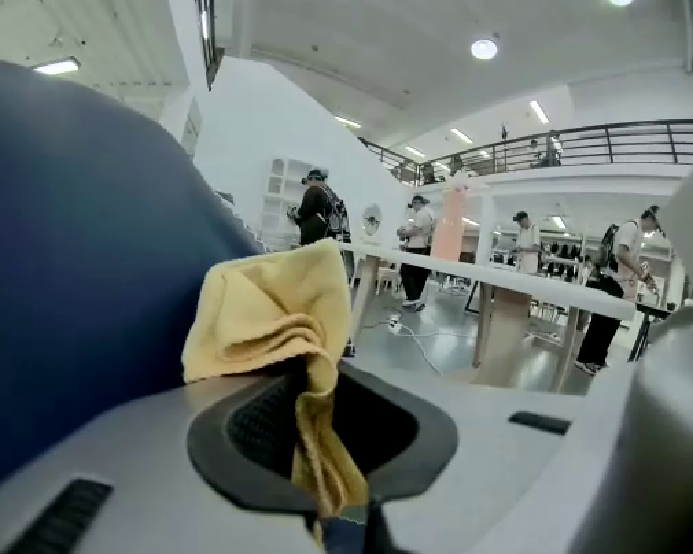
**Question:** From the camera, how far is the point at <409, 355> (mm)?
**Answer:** Roughly 1628 millimetres

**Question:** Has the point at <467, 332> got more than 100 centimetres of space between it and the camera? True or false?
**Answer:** True

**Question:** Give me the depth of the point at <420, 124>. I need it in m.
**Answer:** Roughly 6.931 metres

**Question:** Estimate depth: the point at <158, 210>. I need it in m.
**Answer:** Roughly 0.096 metres

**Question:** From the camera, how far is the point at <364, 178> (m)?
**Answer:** Roughly 3.689 metres

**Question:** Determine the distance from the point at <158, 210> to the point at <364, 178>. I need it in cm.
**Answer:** Roughly 405.2 centimetres

